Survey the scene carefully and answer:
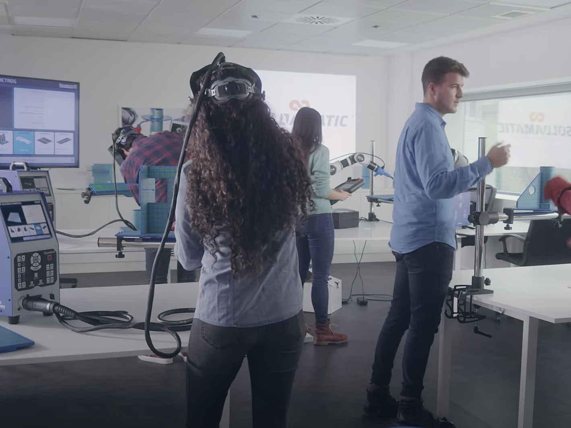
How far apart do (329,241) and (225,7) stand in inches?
105

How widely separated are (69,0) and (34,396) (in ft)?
11.0

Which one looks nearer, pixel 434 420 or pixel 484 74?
pixel 434 420

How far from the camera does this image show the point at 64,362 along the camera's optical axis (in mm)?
3671

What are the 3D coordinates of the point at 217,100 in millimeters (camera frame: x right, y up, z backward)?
(-151, 253, -1383)

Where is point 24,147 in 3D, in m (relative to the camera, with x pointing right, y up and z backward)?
(-1.76, 0.45, -4.29)

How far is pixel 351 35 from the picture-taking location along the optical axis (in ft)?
20.9

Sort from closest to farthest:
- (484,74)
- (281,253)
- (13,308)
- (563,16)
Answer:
(281,253)
(13,308)
(563,16)
(484,74)

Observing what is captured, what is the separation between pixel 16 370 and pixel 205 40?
4.45 m

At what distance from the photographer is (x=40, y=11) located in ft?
18.0

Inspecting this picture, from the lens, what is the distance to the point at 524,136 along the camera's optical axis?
623cm

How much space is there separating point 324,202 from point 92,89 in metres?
4.28

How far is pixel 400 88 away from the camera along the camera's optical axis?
300 inches

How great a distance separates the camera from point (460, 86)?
2.43 metres

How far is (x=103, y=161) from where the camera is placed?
6.99m

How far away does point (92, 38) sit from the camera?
22.3 feet

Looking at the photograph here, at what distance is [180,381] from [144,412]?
1.26ft

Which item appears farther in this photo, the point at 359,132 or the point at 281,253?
the point at 359,132

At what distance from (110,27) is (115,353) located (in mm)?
5253

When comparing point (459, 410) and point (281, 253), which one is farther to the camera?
point (459, 410)

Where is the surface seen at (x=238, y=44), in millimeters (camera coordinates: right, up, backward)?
(-539, 1944, -7113)

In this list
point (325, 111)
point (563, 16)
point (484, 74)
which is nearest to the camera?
point (563, 16)

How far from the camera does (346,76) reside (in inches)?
304
